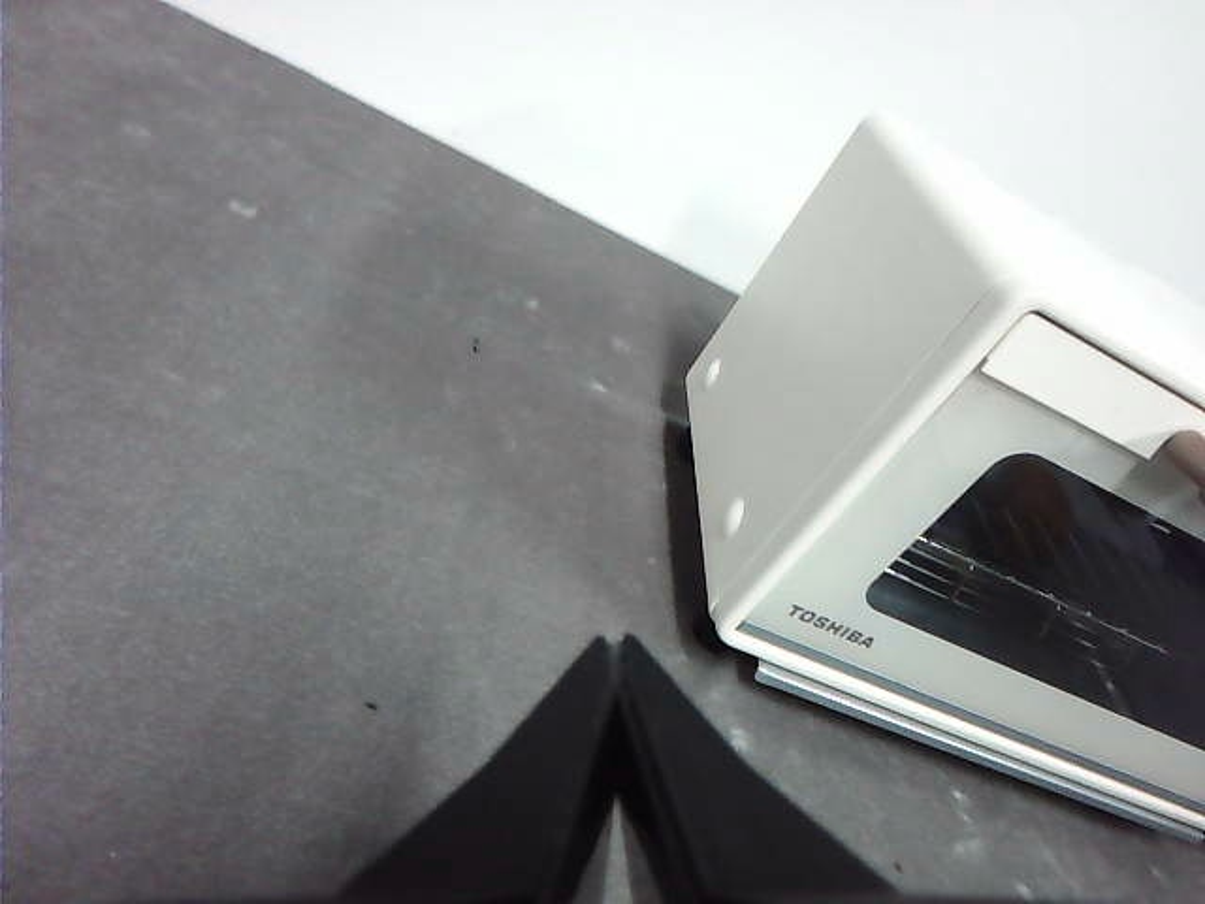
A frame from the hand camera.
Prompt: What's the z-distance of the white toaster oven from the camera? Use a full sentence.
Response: Along the camera's viewing axis, the white toaster oven is 29.5 cm out.

